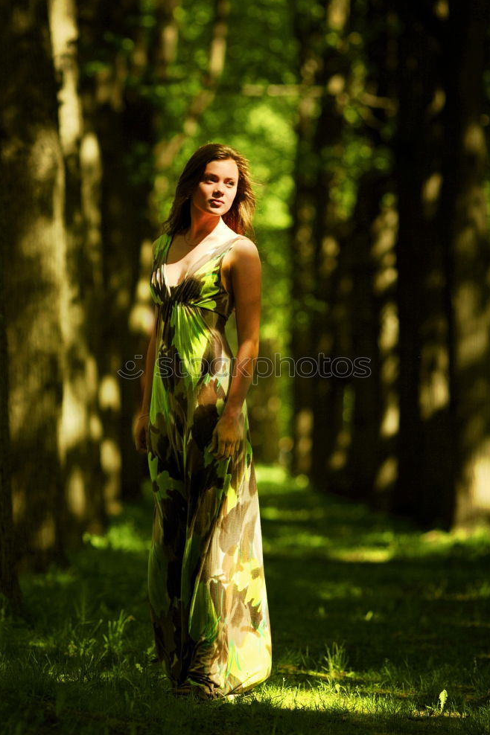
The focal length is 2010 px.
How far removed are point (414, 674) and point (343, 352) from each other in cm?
3863

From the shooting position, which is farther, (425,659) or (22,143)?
(22,143)

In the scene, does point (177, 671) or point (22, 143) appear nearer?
point (177, 671)

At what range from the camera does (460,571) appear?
20.0m

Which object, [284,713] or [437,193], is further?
[437,193]

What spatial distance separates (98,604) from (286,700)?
17.0 ft

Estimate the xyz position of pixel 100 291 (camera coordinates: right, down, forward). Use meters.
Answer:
(-1.79, -0.95, 25.02)

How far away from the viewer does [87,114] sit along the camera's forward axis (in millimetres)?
25002

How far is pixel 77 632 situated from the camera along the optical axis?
12.1m

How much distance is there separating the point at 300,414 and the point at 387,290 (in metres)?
25.4

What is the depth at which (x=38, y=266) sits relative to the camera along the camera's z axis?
16.7 metres

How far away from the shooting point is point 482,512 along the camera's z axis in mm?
24140

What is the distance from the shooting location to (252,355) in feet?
30.8

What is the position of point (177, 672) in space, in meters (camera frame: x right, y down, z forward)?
(-0.32, 1.43, 9.44)

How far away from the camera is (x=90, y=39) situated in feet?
87.6

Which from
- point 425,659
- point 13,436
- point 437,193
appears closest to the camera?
point 425,659

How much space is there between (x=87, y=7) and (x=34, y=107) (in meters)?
11.2

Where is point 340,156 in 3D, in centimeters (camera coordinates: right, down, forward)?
(181, -399, 3797)

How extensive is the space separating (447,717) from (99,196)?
58.7 ft

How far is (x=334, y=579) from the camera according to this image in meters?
19.8

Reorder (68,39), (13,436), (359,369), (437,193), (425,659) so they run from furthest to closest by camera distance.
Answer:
(359,369) > (437,193) > (68,39) > (13,436) > (425,659)

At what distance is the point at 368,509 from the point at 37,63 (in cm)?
2286

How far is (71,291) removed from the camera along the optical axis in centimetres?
2191
